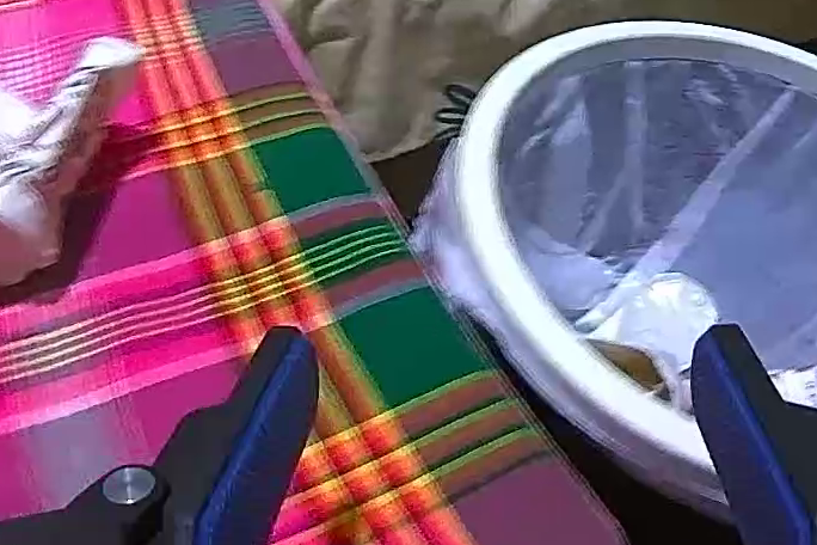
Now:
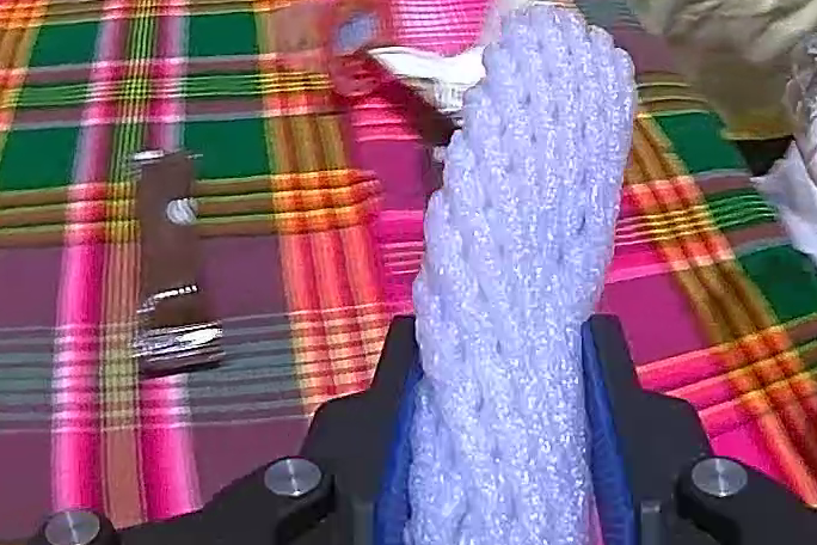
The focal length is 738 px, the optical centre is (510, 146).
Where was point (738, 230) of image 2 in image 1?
[345, 280]
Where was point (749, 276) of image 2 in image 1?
[351, 346]
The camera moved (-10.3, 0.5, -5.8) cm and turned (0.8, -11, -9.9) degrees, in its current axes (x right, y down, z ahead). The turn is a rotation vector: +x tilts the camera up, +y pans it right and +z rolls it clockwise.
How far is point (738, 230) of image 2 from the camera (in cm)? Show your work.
Match in image 1: (345, 280)
Lens distortion: too large to triangulate
Estimated depth ≈ 27.6 cm
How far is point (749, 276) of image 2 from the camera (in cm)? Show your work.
Match in image 1: (351, 346)
Lens distortion: too large to triangulate
Estimated depth ≈ 25.8 cm
